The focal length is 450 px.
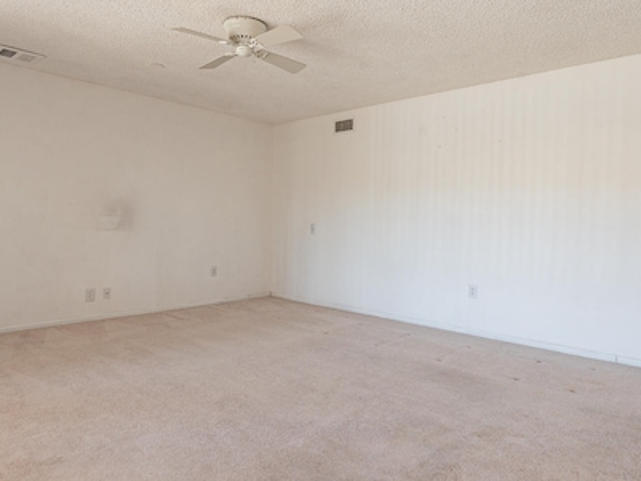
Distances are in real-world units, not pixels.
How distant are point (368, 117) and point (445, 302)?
2.41 metres

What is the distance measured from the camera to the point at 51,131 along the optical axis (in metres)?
4.57

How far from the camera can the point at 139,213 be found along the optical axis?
5.27m

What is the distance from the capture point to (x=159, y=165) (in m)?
5.41

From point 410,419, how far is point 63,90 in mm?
4567

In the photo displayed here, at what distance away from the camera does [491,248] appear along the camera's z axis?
4.52 m

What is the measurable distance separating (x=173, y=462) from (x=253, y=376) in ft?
3.95

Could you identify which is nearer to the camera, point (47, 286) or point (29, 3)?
point (29, 3)

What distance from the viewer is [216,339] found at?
431 cm

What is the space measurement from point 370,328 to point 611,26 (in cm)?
337

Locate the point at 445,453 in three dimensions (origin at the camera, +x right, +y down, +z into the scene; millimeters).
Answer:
(622, 1057, 2259)

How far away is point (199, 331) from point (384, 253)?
230 cm

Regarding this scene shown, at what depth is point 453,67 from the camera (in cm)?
401

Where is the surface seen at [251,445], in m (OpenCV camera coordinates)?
(-0.35, 1.04, 2.30)

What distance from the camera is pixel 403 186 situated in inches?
205

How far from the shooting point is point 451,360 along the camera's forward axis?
378 cm

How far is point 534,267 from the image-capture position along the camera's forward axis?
4.23m

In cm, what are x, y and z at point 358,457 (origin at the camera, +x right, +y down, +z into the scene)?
(19, 105, 220)

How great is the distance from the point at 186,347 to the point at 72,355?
0.89 meters

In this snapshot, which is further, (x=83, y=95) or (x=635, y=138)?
(x=83, y=95)

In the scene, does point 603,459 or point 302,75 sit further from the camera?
point 302,75

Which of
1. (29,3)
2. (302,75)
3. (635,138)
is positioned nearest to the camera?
(29,3)

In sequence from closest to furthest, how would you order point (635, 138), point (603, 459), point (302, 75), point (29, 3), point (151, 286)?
point (603, 459), point (29, 3), point (635, 138), point (302, 75), point (151, 286)
